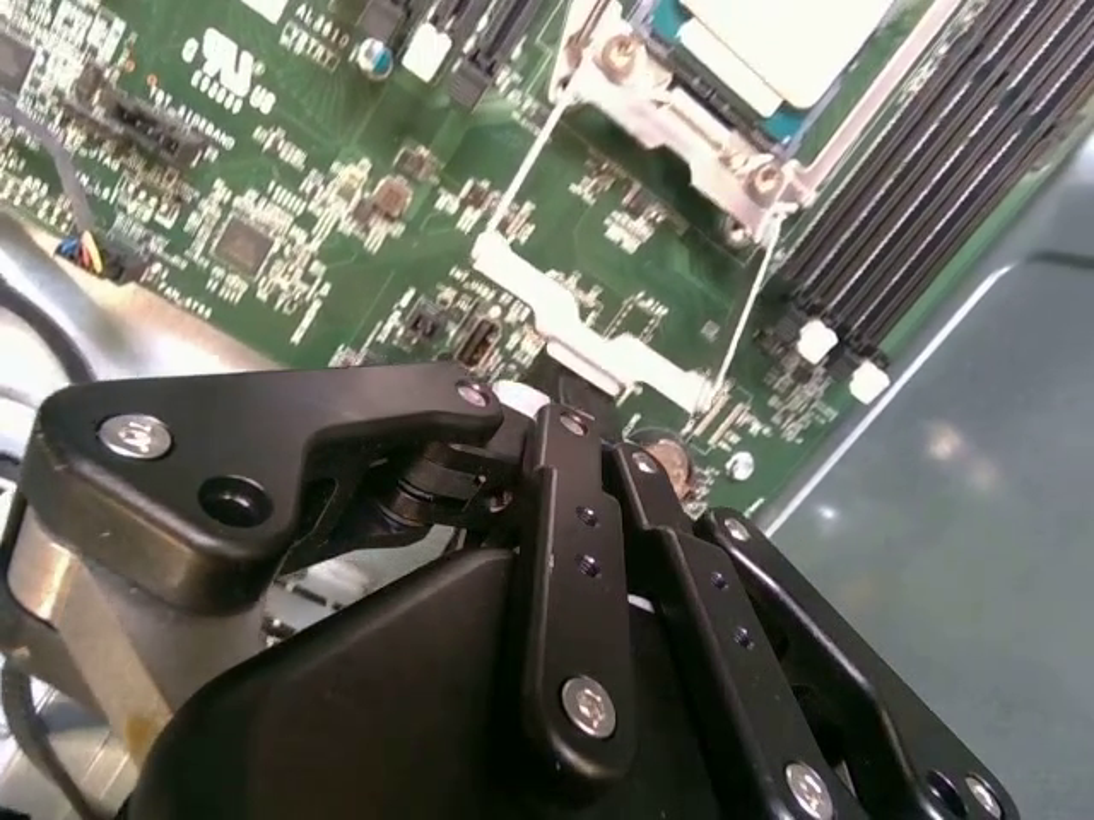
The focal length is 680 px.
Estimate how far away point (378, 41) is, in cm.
13.6
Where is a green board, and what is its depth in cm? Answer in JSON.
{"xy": [313, 135], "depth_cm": 15.4}
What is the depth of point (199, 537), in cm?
6.0
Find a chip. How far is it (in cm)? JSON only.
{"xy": [241, 246], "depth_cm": 16.1}
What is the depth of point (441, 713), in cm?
6.4
